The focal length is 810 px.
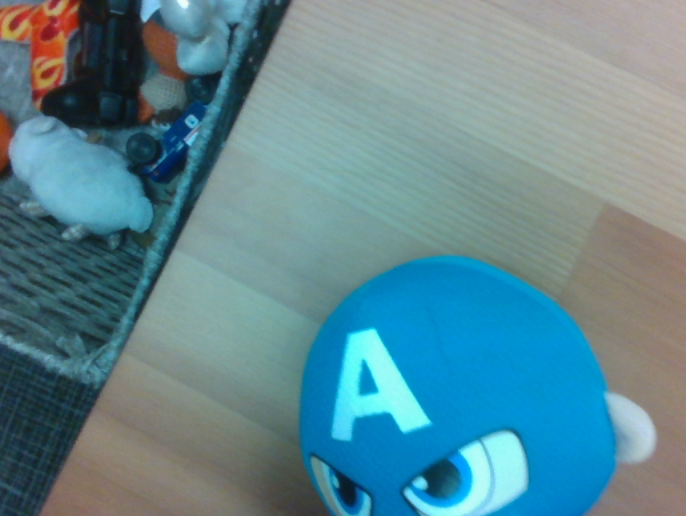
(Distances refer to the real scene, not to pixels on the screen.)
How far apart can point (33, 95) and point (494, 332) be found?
2.042ft

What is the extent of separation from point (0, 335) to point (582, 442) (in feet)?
1.023

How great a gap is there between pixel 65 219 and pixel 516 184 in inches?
19.76

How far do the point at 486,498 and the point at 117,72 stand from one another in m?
0.573

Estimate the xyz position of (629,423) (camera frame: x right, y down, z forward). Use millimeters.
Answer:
(79, 45, 223)

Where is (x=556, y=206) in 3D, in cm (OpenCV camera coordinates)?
(7.7, -1.9, 29.3)

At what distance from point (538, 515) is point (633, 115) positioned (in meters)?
0.149

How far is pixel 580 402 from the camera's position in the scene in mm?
221

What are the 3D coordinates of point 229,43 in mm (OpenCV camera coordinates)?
(-91, -173, 655)

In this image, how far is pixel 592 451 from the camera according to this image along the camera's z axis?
0.222 metres

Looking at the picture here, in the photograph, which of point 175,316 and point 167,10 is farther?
point 167,10

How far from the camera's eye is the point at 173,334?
0.983 ft

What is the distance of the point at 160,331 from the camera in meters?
0.300

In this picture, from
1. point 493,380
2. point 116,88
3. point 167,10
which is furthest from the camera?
point 116,88

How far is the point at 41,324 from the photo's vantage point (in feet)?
1.529

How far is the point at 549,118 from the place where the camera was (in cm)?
29.3

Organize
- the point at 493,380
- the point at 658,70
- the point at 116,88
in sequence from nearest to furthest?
the point at 493,380 → the point at 658,70 → the point at 116,88

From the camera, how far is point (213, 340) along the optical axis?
0.299m

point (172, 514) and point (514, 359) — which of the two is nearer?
point (514, 359)

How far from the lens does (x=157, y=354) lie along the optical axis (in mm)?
300

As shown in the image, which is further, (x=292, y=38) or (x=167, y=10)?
(x=167, y=10)

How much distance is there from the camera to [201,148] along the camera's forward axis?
409 mm

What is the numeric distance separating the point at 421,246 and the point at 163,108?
477 mm
